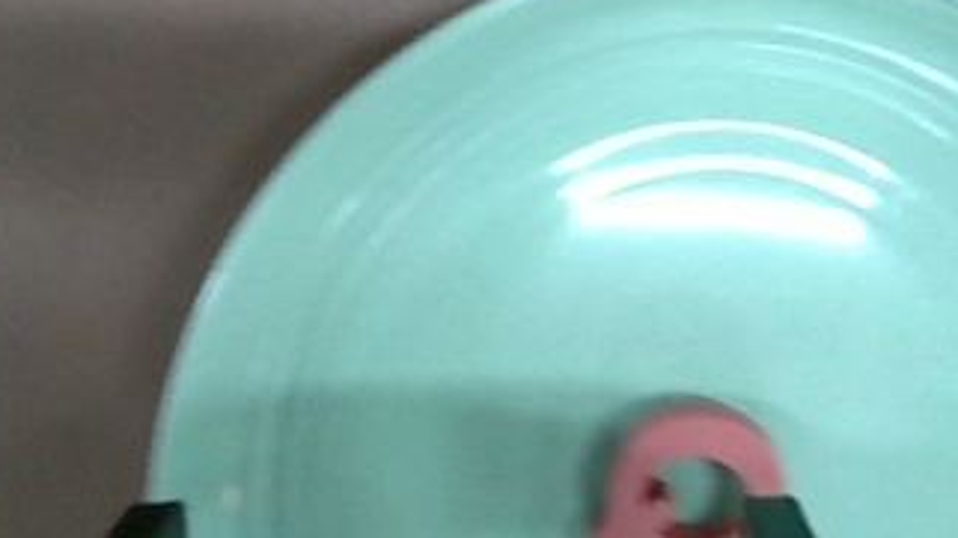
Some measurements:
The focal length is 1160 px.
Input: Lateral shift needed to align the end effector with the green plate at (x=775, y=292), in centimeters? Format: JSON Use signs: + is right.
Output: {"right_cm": 5.5}
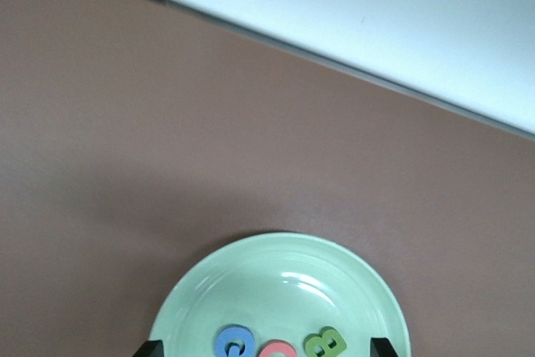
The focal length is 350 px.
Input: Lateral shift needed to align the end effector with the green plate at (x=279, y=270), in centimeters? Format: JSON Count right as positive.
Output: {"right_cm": 0.3}
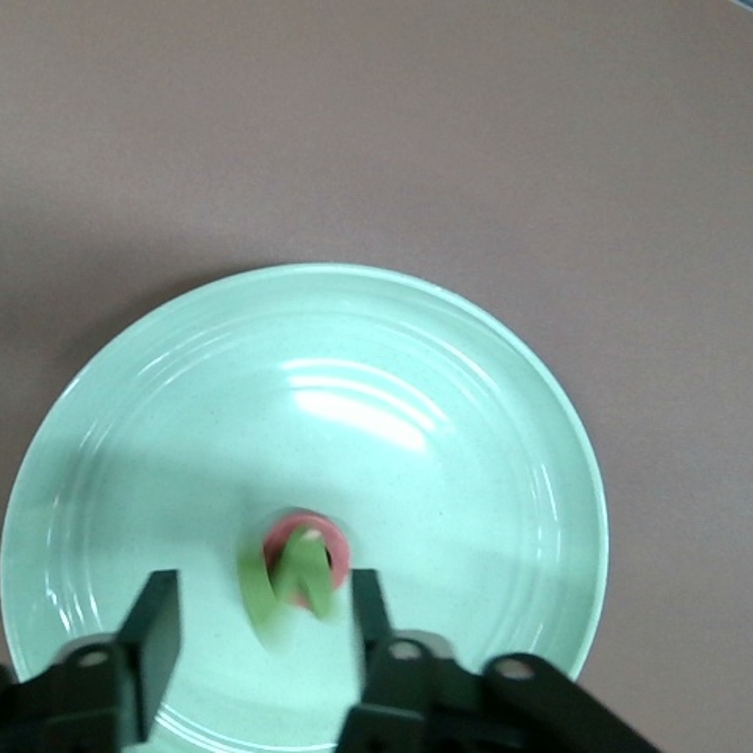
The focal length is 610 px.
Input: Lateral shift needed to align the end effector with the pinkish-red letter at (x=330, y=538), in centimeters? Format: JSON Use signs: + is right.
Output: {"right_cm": 2.0}
